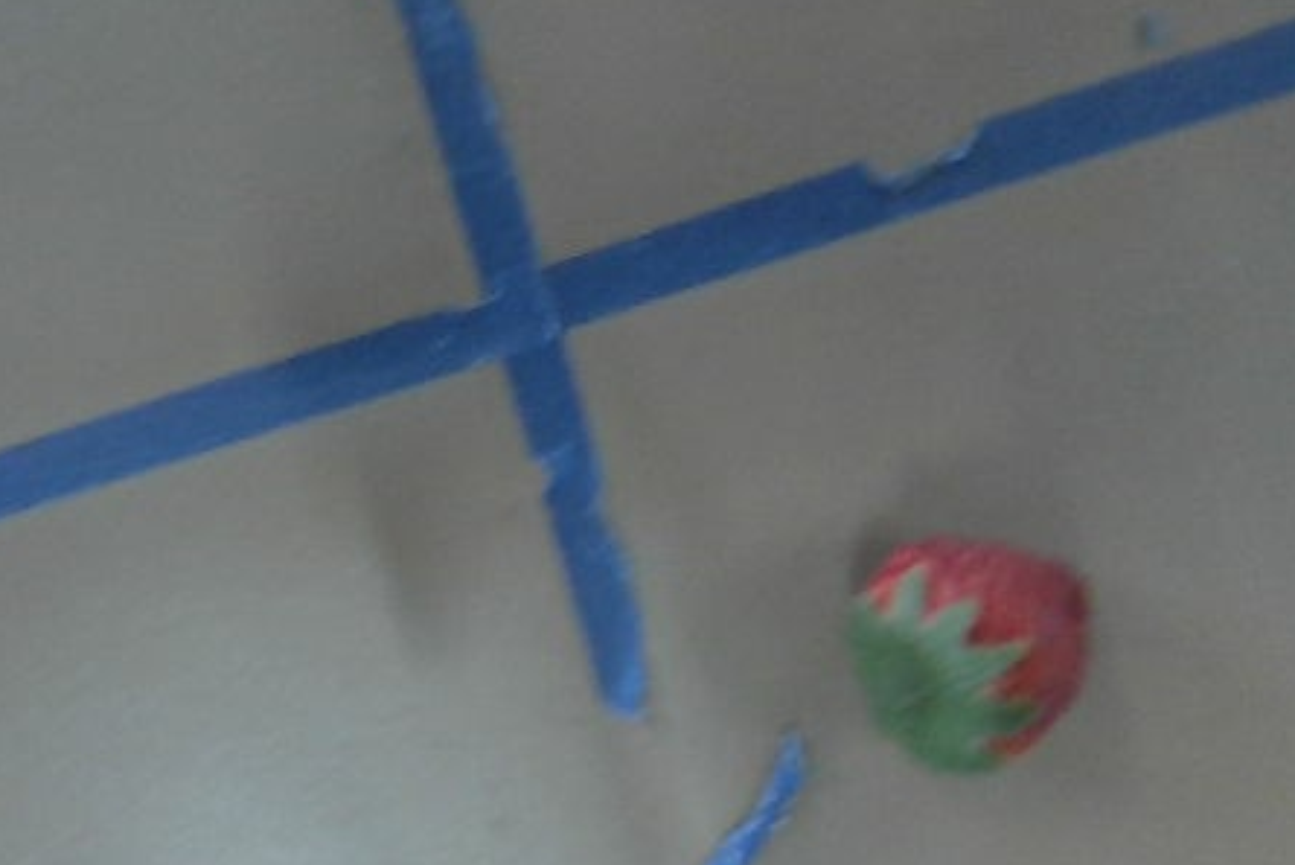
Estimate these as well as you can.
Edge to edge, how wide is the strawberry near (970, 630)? Roughly 3.0 centimeters
